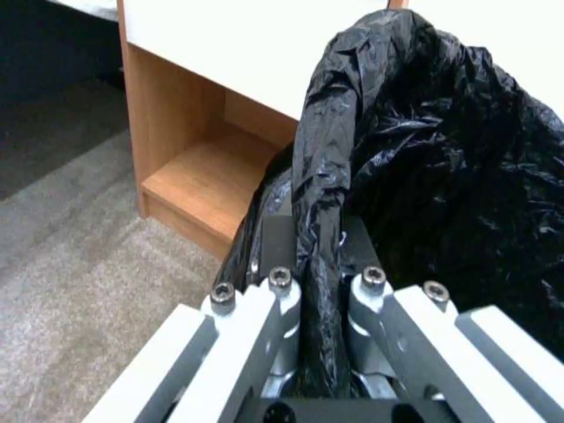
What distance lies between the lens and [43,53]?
0.44 m

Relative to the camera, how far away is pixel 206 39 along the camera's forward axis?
37.7cm

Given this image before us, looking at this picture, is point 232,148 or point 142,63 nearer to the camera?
point 142,63

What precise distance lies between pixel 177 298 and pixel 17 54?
359 mm

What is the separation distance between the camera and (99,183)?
25.34 inches

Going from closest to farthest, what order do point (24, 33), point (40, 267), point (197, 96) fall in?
point (24, 33) → point (40, 267) → point (197, 96)

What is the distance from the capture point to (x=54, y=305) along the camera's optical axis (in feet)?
1.49

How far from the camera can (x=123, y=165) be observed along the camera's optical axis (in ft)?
2.29

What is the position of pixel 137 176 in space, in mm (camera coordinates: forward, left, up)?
(560, 278, 50)

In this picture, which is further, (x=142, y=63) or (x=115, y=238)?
(x=115, y=238)

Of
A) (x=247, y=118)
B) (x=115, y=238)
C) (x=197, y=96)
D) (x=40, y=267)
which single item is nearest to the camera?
(x=40, y=267)

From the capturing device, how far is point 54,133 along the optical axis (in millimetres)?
725

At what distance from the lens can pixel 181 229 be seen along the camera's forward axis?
1.928ft

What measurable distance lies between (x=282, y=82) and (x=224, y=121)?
45.6cm

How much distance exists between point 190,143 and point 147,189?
0.479 feet

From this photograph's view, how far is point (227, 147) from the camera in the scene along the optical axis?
0.70m

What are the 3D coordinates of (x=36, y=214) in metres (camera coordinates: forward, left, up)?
(0.557, 0.476, -0.006)

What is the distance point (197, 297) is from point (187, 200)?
0.14 metres

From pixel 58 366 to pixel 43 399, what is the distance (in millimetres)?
34

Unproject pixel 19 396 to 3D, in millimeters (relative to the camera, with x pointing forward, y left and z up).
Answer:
(373, 338, -181)

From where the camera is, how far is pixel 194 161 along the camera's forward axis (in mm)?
640

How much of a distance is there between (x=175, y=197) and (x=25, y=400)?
0.30 metres

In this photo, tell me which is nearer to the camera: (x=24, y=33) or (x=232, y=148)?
(x=24, y=33)
